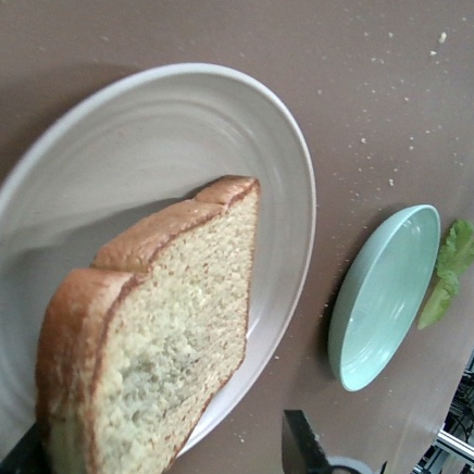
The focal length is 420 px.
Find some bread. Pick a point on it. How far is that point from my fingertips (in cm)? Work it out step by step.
Where the fingertips would meet: at (174, 423), depth: about 16.4 cm
Bread: at (144, 331), depth: about 13.9 cm
Forward = object depth - fingertip depth = 13.9 - 16.4 = -2.5 cm
Right of the fingertips: about -0.9 cm
Down from the fingertips: about -4.0 cm
Straight-line distance = sqrt(forward^2 + right^2 + down^2) = sqrt((-2.5)^2 + (-0.9)^2 + (-4.0)^2) = 4.8 cm
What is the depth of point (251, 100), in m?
0.19
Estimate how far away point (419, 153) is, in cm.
41.1
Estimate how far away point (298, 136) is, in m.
0.21
